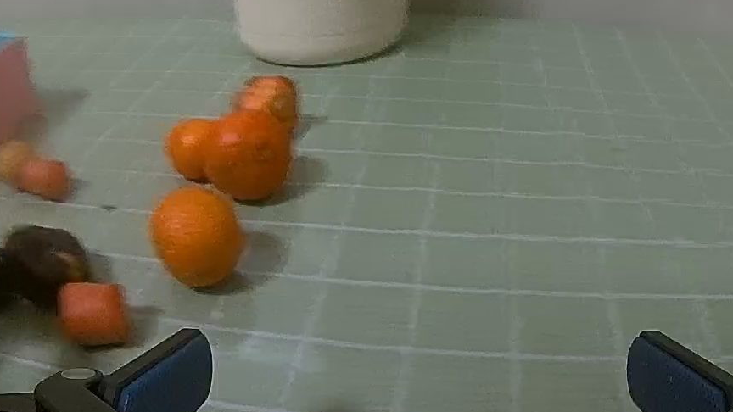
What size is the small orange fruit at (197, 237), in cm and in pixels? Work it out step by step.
Physical size: about 3.8 cm
Edges: (178, 190), (216, 284)
Size in the image = sqrt((216 - 178)^2 + (284 - 190)^2) = 101 px
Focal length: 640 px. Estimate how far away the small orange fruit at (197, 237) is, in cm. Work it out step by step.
Depth = focal length * physical size / size in the image = 640 * 3.8 / 101 = 24.1 cm
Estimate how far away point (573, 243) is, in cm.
26.4
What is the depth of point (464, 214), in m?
0.283
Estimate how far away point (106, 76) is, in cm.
43.7
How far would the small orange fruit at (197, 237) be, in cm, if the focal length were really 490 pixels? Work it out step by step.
Depth = focal length * physical size / size in the image = 490 * 3.8 / 101 = 18.4 cm
